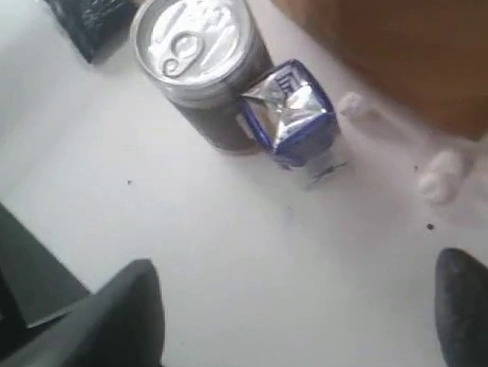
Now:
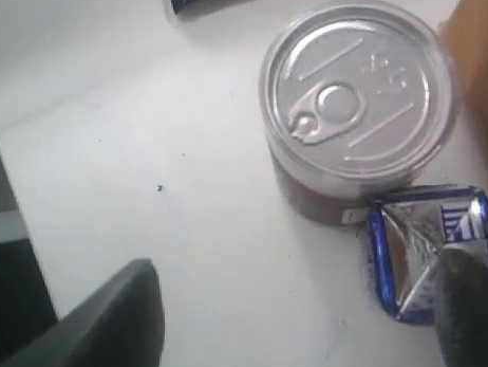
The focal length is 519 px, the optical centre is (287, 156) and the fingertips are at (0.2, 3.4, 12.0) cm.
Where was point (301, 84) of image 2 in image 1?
[159, 46]
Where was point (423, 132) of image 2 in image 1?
[241, 36]
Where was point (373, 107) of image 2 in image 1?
[207, 37]
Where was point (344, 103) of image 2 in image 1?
[189, 43]
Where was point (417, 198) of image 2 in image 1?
[260, 80]
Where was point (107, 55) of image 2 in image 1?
[55, 112]
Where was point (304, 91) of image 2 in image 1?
[163, 48]
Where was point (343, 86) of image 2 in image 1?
[184, 34]
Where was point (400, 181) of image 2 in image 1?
[245, 72]
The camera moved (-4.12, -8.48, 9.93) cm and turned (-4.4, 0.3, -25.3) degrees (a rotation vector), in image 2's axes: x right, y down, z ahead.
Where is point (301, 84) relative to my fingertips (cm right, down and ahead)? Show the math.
In image 1: (159, 46)
Lens distortion: small
Corrected for the turn = (159, 46) rotated by (4.4, -0.3, 25.3) degrees = (223, -42)
Shift in y = -42 - 84 = -126 px
Pixels from centre = -42 - 156 = -198 px
Depth = (focal length * move down - pixels from centre * move ahead) / shift = (519 * (-8.48) - (-198) * 9.93) / (-126) = (-4401.12 - (-1966.14)) / (-126) = -2434.98 / (-126) = 19.3 cm
Right of the camera = (x - centre x) * depth / focal length = (301 - 287) * 19.3 / 519 = 0.5 cm
Down from the camera = (y - centre y) * depth / focal length = (84 - 156) * 19.3 / 519 = -2.7 cm
From the fingertips = (right, down, depth) - fingertips = (0.5, -2.7, 19.3) - (0.2, 3.4, 12.0) = (0.3, -6.1, 7.3) cm
Would the fingertips close on that exact spot? no
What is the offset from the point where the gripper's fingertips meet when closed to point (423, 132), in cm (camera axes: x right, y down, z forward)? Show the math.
In image 1: (241, 36)
Lens distortion: small
Corrected for the turn = (241, 36) rotated by (4.4, -0.3, 25.3) degrees = (303, -15)
Shift in y = -15 - 132 = -147 px
Pixels from centre = -15 - 156 = -171 px
Depth = (focal length * move down - pixels from centre * move ahead) / shift = (519 * (-8.48) - (-171) * 9.93) / (-147) = (-4401.12 - (-1698.03)) / (-147) = -2703.09 / (-147) = 18.4 cm
Right of the camera = (x - centre x) * depth / focal length = (423 - 287) * 18.4 / 519 = 4.8 cm
Down from the camera = (y - centre y) * depth / focal length = (132 - 156) * 18.4 / 519 = -0.9 cm
From the fingertips = (right, down, depth) - fingertips = (4.8, -0.9, 18.4) - (0.2, 3.4, 12.0) = (4.6, -4.3, 6.4) cm
Would the fingertips close on that exact spot? no
